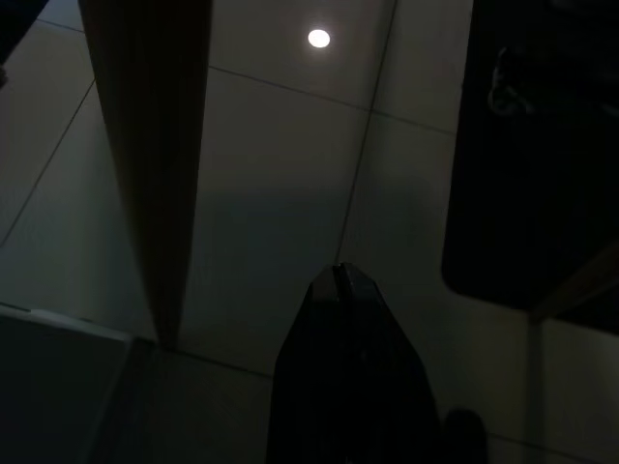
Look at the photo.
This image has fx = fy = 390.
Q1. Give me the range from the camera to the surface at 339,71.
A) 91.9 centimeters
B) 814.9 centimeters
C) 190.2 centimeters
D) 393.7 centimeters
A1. A

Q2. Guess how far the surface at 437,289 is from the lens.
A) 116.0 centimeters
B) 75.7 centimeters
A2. B

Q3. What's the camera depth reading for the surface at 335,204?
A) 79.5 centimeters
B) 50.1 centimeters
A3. A

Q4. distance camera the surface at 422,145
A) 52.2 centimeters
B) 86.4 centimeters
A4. B

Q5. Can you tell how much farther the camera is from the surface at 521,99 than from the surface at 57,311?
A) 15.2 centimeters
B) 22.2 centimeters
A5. B

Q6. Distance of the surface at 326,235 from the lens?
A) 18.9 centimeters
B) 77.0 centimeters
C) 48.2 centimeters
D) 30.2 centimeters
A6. B

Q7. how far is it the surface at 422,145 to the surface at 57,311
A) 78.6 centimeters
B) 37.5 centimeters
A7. A

